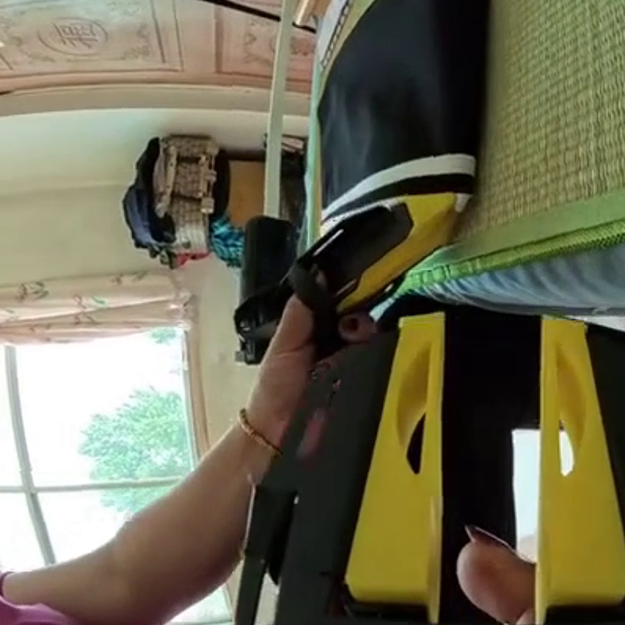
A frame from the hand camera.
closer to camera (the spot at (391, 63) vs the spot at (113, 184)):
spot at (391, 63)
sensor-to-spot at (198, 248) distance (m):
3.08
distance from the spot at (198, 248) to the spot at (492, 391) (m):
2.86
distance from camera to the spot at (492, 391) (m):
0.43
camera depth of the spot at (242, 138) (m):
2.76
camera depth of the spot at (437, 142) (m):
0.32
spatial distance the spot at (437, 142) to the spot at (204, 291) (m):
3.35
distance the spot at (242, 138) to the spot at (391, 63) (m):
2.57
